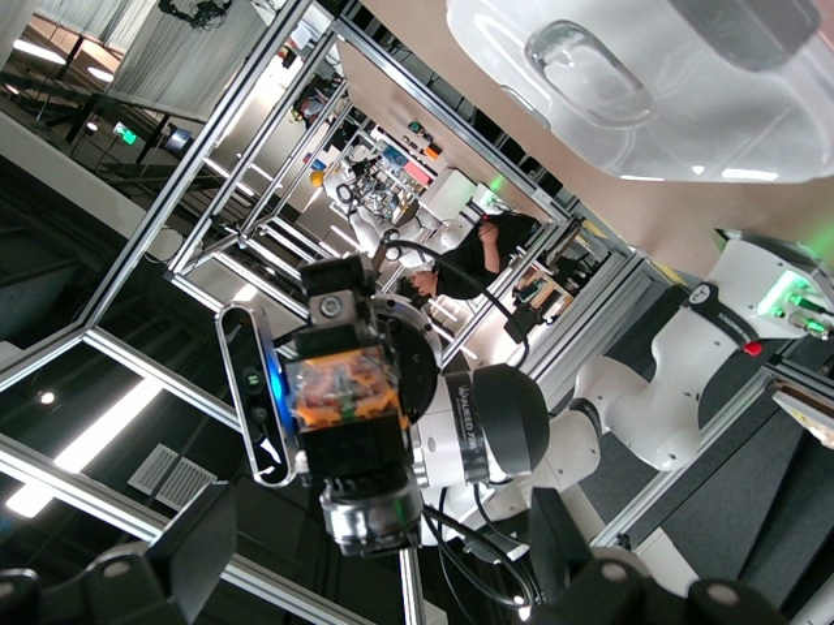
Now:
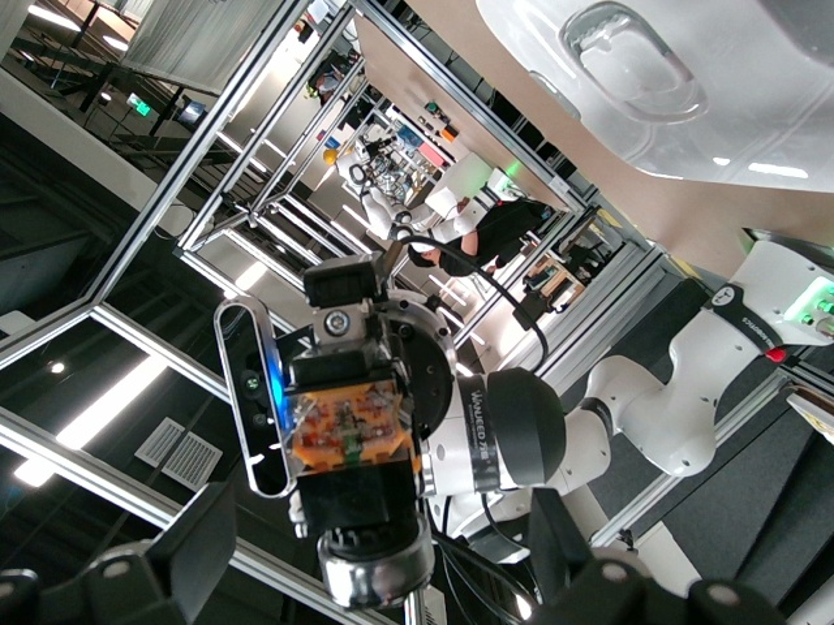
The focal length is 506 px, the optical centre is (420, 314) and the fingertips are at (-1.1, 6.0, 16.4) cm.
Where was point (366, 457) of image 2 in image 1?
[360, 414]
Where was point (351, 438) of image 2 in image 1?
[346, 397]
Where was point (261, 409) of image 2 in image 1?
[261, 405]
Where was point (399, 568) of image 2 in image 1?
[391, 509]
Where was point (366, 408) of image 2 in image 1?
[359, 371]
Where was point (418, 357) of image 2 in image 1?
[405, 346]
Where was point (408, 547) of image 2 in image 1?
[399, 491]
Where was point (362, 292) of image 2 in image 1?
[352, 281]
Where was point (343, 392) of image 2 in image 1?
[338, 358]
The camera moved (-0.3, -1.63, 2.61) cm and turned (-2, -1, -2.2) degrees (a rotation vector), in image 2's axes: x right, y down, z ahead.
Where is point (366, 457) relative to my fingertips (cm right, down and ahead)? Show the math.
In image 1: (360, 414)
Lens distortion: small
Without the rotation = (360, 414) rotated by (2, 1, 2.2) degrees = (366, 393)
Disparity in y = 393 - 457 = -64 px
Pixels from centre = 393 - 314 = 79 px
Depth = (focal length * move down - pixels from centre * move ahead) / disparity = (506 * (-1.63) - 79 * 2.61) / (-64) = (-824.78 - 206.19) / (-64) = -1030.97 / (-64) = 16.1 cm
Right of the camera = (x - centre x) * depth / focal length = (366 - 420) * 16.1 / 506 = -1.7 cm
Down from the camera = (y - centre y) * depth / focal length = (457 - 314) * 16.1 / 506 = 4.6 cm
Offset = (right, down, depth) - fingertips = (-1.7, 4.6, 16.1) - (-1.1, 6.0, 16.4) = (-0.6, -1.4, -0.3) cm
Is that point where the fingertips would close? maybe
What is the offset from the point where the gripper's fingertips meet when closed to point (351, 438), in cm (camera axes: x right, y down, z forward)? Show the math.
In image 1: (346, 397)
Lens distortion: small
Without the rotation = (346, 397) rotated by (2, 1, 2.2) degrees = (353, 376)
Disparity in y = 376 - 438 = -62 px
Pixels from centre = 376 - 314 = 62 px
Depth = (focal length * move down - pixels from centre * move ahead) / disparity = (506 * (-1.63) - 62 * 2.61) / (-62) = (-824.78 - 161.82) / (-62) = -986.6 / (-62) = 15.9 cm
Right of the camera = (x - centre x) * depth / focal length = (351 - 420) * 15.9 / 506 = -2.2 cm
Down from the camera = (y - centre y) * depth / focal length = (438 - 314) * 15.9 / 506 = 3.9 cm
Offset = (right, down, depth) - fingertips = (-2.2, 3.9, 15.9) - (-1.1, 6.0, 16.4) = (-1.1, -2.1, -0.5) cm
Is that point where the fingertips would close? no
